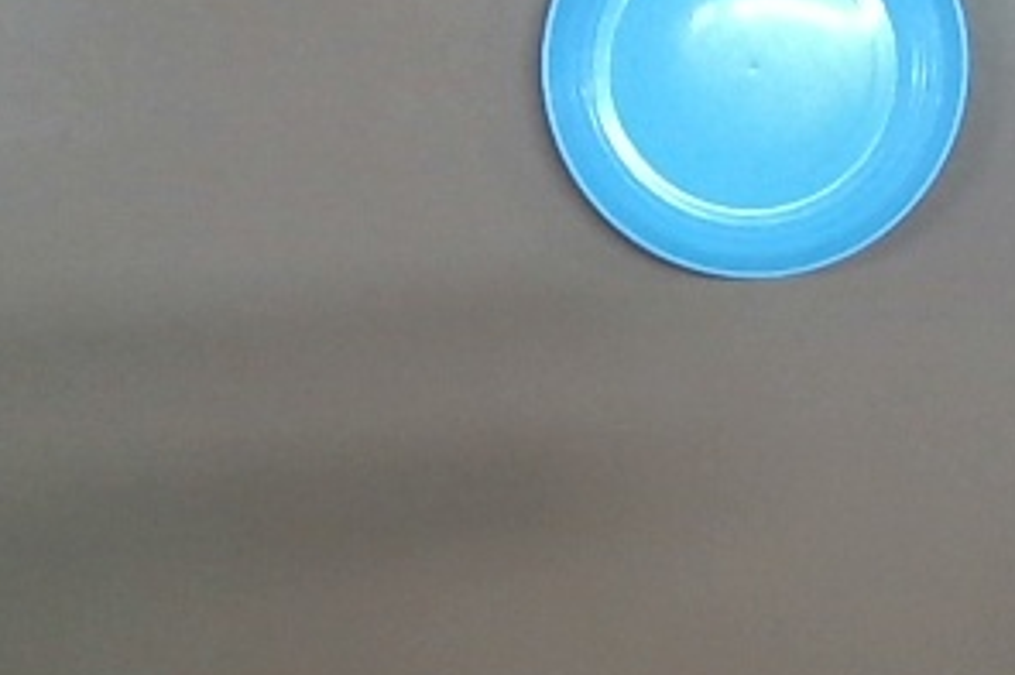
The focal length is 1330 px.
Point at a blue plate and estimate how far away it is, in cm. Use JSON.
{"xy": [756, 25], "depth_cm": 63.1}
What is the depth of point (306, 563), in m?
0.67
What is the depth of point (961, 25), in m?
0.61
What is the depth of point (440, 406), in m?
0.66
